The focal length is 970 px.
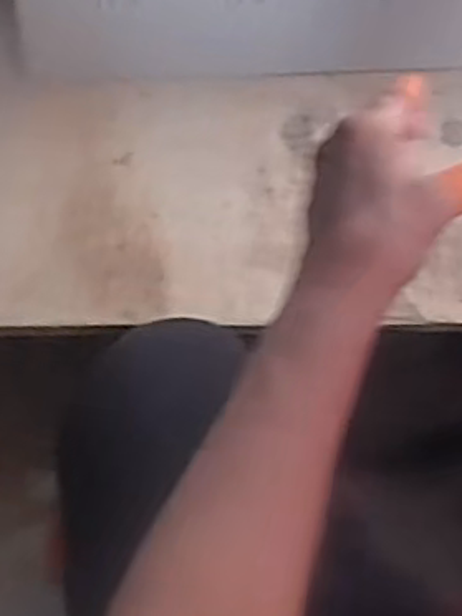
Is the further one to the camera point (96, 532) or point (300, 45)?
point (300, 45)

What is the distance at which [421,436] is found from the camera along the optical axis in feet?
2.929

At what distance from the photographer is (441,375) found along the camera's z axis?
0.794m

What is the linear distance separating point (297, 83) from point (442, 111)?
0.119m

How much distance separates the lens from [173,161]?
0.732m

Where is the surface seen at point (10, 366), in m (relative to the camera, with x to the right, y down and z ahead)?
(-0.147, 0.039, 0.659)

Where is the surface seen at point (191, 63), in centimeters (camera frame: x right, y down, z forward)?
(-3.3, -20.1, 78.7)

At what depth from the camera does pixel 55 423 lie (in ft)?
2.203

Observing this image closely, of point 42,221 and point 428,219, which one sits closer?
point 428,219

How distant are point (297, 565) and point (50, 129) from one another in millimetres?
485

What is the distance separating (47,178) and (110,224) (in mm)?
65

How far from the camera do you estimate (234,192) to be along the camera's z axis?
0.714m

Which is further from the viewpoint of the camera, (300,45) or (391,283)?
(300,45)

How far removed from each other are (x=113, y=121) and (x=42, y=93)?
6.5cm

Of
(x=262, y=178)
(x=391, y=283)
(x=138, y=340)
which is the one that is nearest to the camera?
(x=391, y=283)

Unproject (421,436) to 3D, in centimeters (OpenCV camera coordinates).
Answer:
(17.5, 11.7, 89.3)

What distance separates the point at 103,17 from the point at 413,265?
1.447 ft

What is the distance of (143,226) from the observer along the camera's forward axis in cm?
70.0

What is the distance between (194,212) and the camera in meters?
0.706

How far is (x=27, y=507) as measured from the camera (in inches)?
27.28

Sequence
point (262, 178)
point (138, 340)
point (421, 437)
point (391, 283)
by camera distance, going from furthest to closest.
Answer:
point (421, 437) > point (262, 178) > point (138, 340) > point (391, 283)

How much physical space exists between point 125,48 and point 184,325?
0.262m

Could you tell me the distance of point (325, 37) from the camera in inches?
30.63
